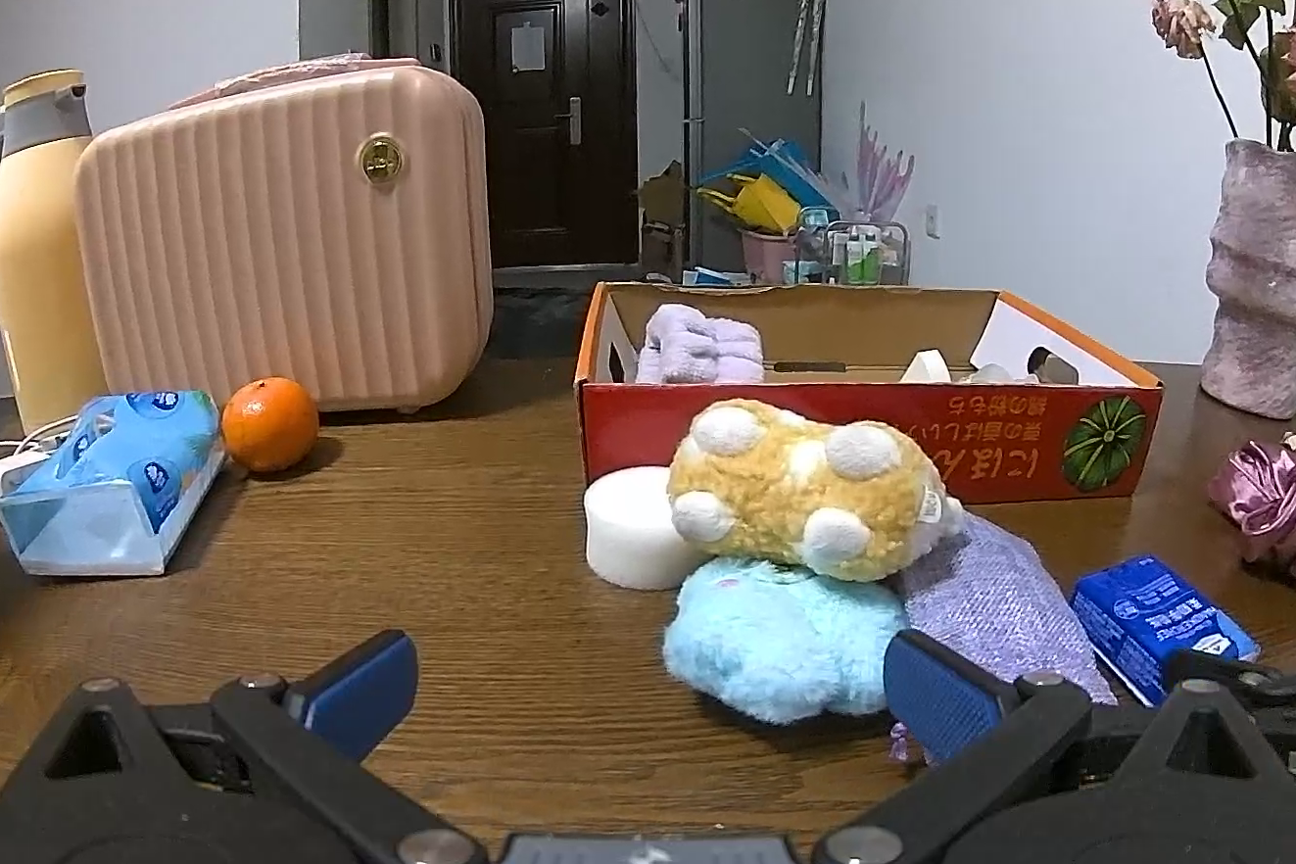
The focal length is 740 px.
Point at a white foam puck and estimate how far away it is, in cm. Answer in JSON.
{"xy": [633, 523], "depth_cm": 30.6}
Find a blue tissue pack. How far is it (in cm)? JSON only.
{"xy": [114, 479], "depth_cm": 28.7}
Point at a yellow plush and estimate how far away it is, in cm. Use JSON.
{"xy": [804, 489], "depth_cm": 23.6}
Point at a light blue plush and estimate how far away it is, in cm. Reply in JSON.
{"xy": [775, 646], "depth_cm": 22.0}
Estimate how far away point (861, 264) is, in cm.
187.5
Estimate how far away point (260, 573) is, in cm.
31.8
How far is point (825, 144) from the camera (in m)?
2.736
